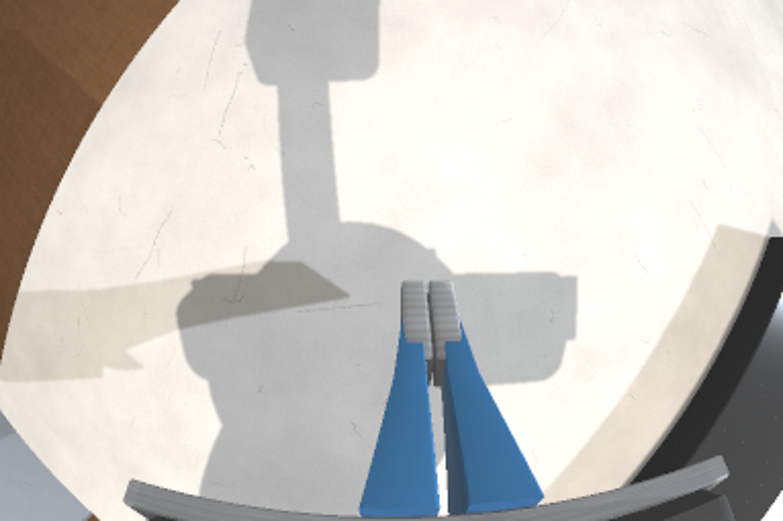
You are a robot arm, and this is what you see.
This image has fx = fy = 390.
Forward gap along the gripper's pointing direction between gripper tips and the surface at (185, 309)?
0.8 centimetres.
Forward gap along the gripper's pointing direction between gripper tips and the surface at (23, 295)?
0.7 centimetres.
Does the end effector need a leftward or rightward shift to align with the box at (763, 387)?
Right.
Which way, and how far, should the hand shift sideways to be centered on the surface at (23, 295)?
19.8 centimetres to the left.
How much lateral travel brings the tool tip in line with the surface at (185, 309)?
9.0 centimetres to the left.
